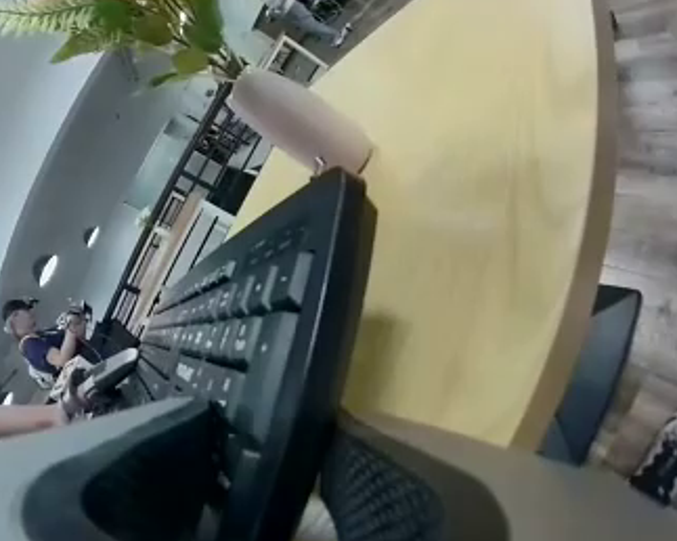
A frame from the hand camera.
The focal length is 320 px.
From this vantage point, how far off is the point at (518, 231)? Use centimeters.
14.0 centimeters

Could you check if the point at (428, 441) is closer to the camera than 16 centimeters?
yes

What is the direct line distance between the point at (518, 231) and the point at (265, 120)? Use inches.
7.7 inches

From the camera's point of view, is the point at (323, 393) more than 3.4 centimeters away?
yes

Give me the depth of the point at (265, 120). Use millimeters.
232 millimeters

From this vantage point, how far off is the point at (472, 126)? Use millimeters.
190 millimeters

